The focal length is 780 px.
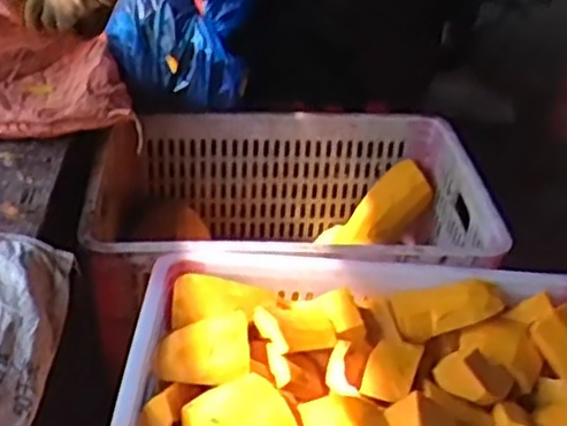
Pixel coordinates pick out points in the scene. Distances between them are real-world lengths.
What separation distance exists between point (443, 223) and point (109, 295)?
0.496 metres

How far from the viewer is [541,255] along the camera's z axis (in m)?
1.271

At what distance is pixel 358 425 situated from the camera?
69.1 centimetres

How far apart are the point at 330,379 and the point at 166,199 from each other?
0.528m

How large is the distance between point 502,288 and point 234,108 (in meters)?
0.470

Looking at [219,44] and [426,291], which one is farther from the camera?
[219,44]

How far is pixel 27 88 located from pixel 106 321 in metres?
0.379

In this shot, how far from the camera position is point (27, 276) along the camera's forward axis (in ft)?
2.478

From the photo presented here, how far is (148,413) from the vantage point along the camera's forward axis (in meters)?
0.698

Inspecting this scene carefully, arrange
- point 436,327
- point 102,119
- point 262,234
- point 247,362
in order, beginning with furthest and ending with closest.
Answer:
point 262,234, point 102,119, point 436,327, point 247,362

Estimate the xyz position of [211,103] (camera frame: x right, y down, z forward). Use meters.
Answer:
(-0.105, -0.159, 1.125)

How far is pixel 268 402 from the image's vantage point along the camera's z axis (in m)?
0.699

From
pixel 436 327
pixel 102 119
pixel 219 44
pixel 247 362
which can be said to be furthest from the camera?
pixel 219 44

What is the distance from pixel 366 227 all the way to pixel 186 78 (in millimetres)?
335

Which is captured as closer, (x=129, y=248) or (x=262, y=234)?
(x=129, y=248)

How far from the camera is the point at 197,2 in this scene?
1082 millimetres

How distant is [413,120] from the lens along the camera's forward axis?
3.750 ft

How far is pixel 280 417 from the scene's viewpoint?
686mm

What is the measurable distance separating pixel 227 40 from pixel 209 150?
0.166 meters

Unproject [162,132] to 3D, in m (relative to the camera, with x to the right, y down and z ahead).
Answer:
(-0.182, -0.120, 1.163)

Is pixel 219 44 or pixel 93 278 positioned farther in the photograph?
pixel 219 44

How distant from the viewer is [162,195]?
3.943 ft

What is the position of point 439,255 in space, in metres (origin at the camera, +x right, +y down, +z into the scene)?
(0.180, 0.048, 0.903)
